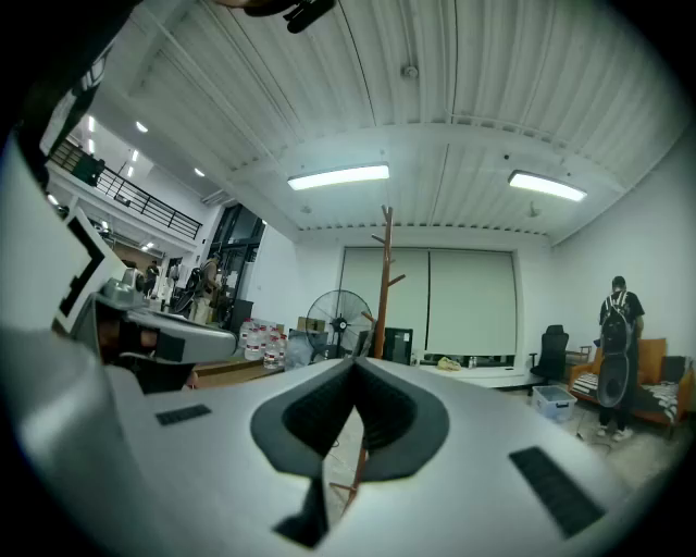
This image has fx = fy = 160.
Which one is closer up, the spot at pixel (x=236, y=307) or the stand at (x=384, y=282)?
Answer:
the stand at (x=384, y=282)
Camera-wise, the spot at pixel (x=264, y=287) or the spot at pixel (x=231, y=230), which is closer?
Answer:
the spot at pixel (x=264, y=287)
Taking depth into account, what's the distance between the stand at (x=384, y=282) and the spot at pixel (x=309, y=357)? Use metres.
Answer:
2.2 meters
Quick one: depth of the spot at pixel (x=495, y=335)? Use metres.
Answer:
2.4 meters
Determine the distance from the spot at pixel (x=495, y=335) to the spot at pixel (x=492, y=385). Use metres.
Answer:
0.9 meters
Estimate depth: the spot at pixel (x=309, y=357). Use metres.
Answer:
2.4 meters
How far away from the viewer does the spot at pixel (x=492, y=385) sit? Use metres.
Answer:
1.9 meters
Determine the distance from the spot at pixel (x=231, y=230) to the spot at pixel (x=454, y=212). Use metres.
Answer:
7.0 meters
